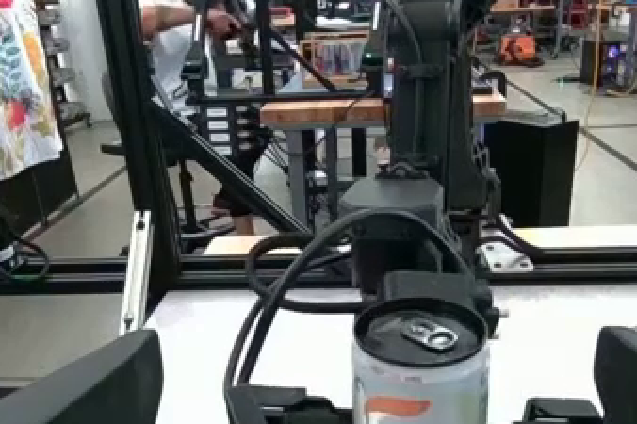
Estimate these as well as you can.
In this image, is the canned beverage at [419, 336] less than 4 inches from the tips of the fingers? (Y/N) N
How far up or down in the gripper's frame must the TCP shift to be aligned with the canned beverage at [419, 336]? 2.4 inches down
